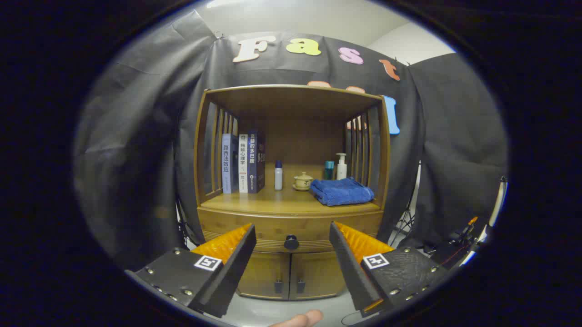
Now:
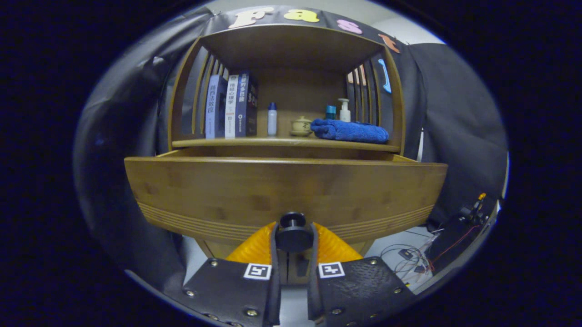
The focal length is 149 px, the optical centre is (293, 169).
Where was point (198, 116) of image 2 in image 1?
[216, 174]
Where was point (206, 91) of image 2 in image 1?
[220, 149]
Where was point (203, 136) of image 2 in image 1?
[221, 192]
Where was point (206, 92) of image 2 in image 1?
[220, 150]
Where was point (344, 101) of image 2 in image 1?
[342, 155]
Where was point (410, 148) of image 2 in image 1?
[405, 184]
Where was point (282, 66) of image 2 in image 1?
[286, 118]
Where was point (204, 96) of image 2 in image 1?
[219, 154]
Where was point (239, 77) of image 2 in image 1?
[248, 137]
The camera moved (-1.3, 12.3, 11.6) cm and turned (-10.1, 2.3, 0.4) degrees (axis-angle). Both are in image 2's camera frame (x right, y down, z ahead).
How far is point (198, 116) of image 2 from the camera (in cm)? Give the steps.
Match in image 1: (216, 174)
Lens distortion: too large to triangulate
Depth: about 34.7 cm
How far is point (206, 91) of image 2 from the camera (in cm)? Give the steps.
Match in image 1: (220, 149)
Lens distortion: too large to triangulate
Depth: about 33.9 cm
